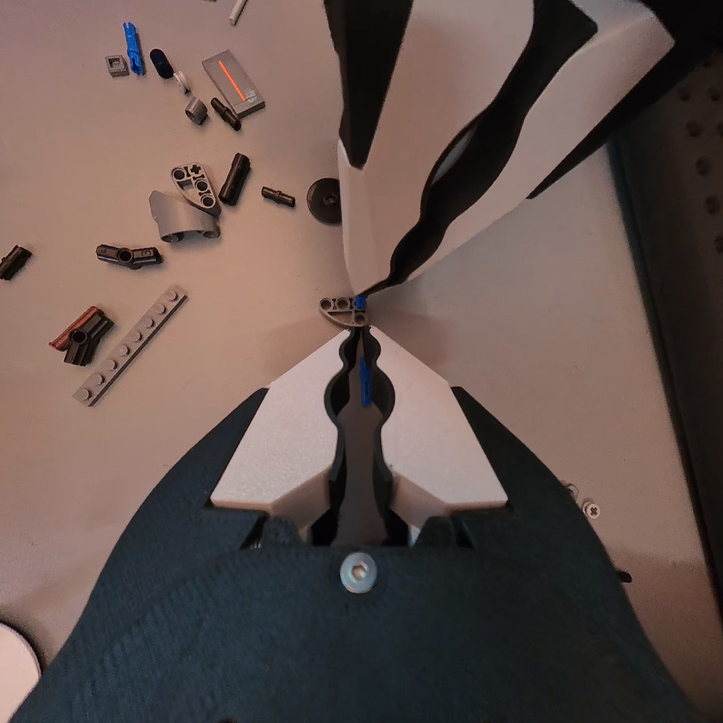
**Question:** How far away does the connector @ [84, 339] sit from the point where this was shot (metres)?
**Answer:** About 0.132 m

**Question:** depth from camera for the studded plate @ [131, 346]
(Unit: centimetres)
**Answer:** About 13.8 cm

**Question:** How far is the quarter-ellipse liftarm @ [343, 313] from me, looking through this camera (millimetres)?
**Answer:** About 156 mm

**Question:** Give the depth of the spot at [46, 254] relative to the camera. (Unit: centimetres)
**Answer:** About 13.9 cm

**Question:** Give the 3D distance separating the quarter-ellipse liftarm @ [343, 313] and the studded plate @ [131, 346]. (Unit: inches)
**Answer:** About 3.9 in

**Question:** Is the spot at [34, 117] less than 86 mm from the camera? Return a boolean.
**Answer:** False

